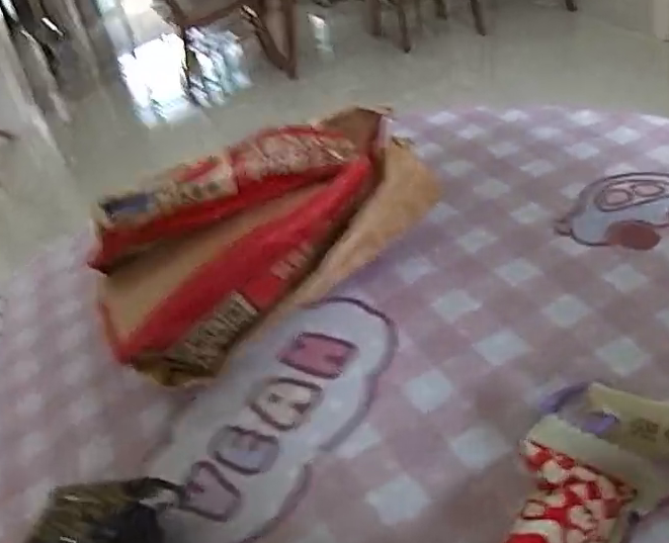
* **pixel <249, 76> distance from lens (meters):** 2.95
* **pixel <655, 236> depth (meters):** 0.19
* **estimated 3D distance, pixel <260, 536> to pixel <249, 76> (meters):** 3.02
